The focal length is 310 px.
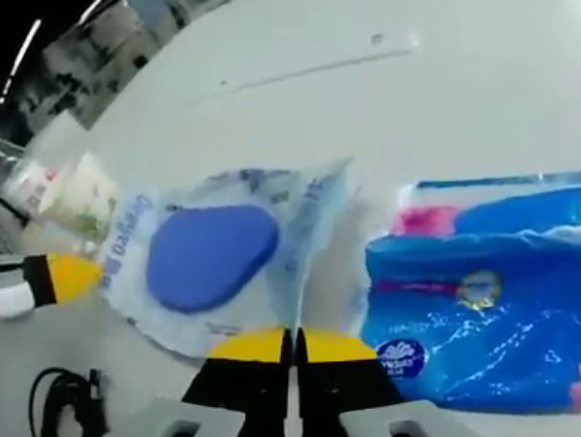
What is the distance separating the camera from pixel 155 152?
35.0cm

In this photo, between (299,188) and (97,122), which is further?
(97,122)

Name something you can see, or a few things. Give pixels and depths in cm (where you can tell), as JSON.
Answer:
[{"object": "bottle", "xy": [15, 177]}, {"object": "blue tissue pack", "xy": [513, 293], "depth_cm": 10.0}, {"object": "cup", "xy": [86, 204], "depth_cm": 22.3}, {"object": "wet-wipe pack", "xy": [219, 254], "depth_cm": 18.3}]

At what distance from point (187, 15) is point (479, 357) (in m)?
3.197

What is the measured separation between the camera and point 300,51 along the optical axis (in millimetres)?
326

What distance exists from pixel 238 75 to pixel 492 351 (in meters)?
0.386

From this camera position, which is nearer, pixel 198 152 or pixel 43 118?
pixel 198 152

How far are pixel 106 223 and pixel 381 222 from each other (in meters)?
0.223

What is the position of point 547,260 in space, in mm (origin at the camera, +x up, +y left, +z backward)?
(-19, -96, -88)

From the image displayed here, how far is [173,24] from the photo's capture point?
289.3cm

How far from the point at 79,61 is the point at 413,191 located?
17.642ft

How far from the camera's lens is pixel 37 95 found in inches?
137.21

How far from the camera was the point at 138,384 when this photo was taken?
0.169 meters

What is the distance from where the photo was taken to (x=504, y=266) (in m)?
0.099

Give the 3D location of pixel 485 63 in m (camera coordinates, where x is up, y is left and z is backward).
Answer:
(0.113, -0.149, -0.184)

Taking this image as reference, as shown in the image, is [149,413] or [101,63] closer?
[149,413]

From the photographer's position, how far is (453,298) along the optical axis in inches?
4.43

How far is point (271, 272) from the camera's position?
16.0cm
